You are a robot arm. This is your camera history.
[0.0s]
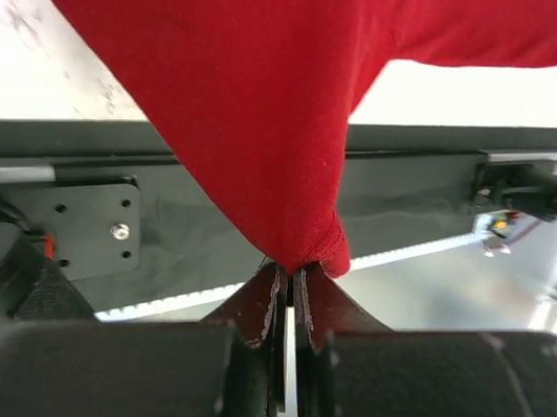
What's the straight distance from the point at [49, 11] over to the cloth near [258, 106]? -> The distance is about 5.8 in.
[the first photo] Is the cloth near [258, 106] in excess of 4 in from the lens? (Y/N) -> Y.
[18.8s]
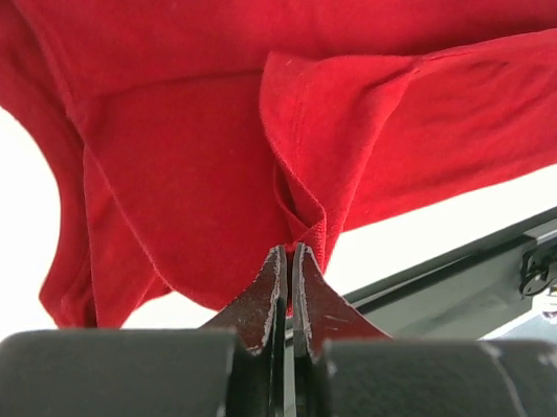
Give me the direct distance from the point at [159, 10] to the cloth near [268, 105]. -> That's roughly 3.4 in.
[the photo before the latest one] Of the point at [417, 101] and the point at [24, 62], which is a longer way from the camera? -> The point at [417, 101] is farther.
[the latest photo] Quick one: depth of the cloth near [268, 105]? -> Roughly 10.9 in from the viewpoint.
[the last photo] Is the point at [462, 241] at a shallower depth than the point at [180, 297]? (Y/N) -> N.
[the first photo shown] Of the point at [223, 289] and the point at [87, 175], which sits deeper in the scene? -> The point at [223, 289] is the farther one.
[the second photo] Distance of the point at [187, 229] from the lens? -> Depth: 11.0 in.
